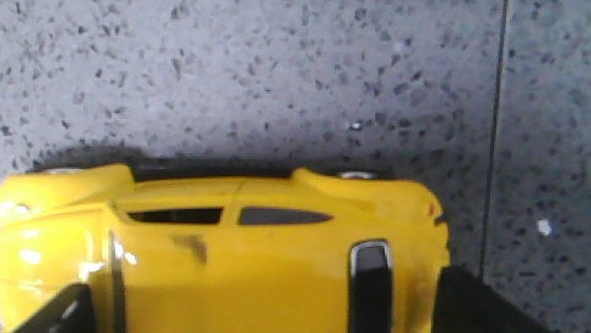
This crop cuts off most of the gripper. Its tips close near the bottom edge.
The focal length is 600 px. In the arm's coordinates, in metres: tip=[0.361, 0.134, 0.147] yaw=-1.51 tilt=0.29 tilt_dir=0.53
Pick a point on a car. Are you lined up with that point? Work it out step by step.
Car: pixel (237, 286)
Spot straight below the gripper: (274, 321)
Error right in the picture ≈ -0.005 m
Error up in the picture ≈ 0.009 m
Picture right, in the arm's axes = (cos(yaw), sin(yaw)) = (cos(-1.51), sin(-1.51)) = (0.061, -0.998)
Picture up, in the arm's axes = (-sin(yaw), cos(yaw)) = (0.998, 0.061)
Move = error right × picture right + error up × picture up = -0.005 × (0.061, -0.998) + 0.009 × (0.998, 0.061) = (0.009, 0.006) m
New position = tip + move = (0.361, 0.134) + (0.009, 0.006) = (0.370, 0.140) m
Length of the move = √(0.009² + 0.006²) = 0.011 m
Lined up (within 0.02 m)? 0.011 < 0.02, so yes
